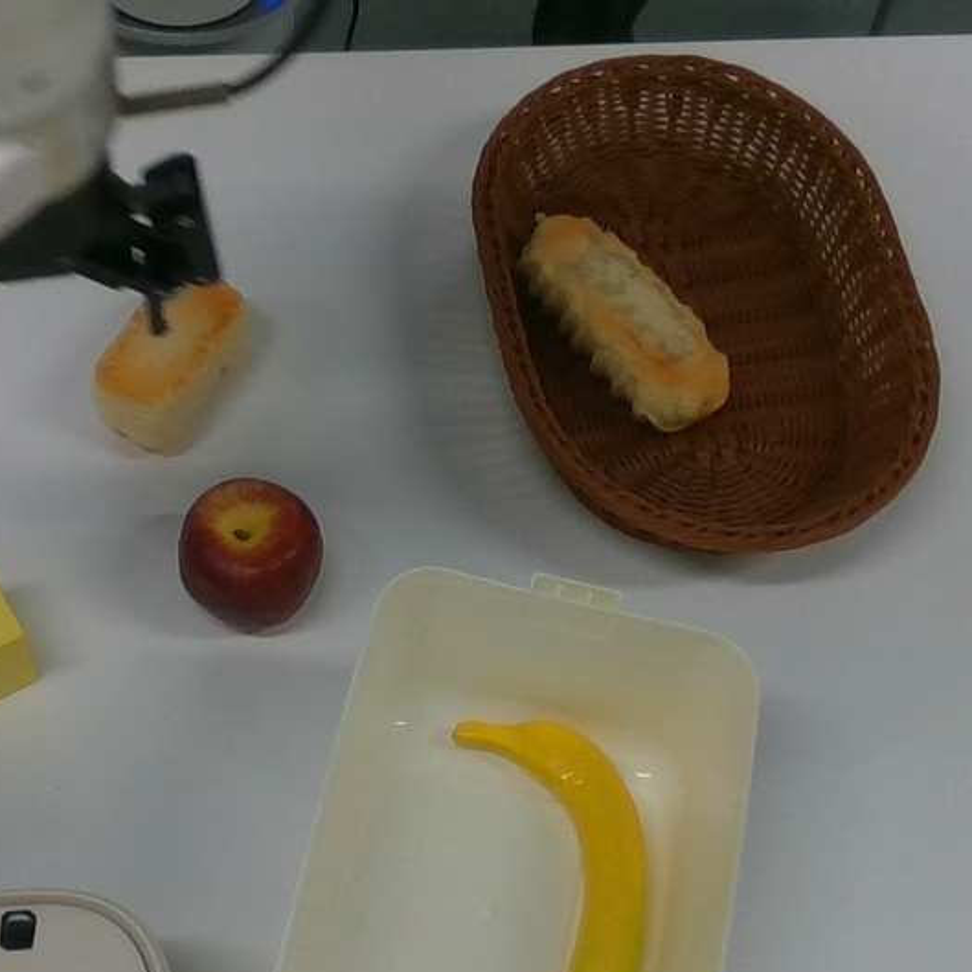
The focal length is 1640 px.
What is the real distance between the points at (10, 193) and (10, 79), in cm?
4.8
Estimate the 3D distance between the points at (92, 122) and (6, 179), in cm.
3.7
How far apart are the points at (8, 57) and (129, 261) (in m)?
0.178
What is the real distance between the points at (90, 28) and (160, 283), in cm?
17.9
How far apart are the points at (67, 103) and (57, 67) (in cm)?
1.7
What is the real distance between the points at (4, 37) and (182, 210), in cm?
15.9
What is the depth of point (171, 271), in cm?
68.7
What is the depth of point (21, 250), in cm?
59.9
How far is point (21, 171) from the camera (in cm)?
53.5
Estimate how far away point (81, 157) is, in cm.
55.6
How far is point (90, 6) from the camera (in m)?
0.508
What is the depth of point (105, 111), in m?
0.552
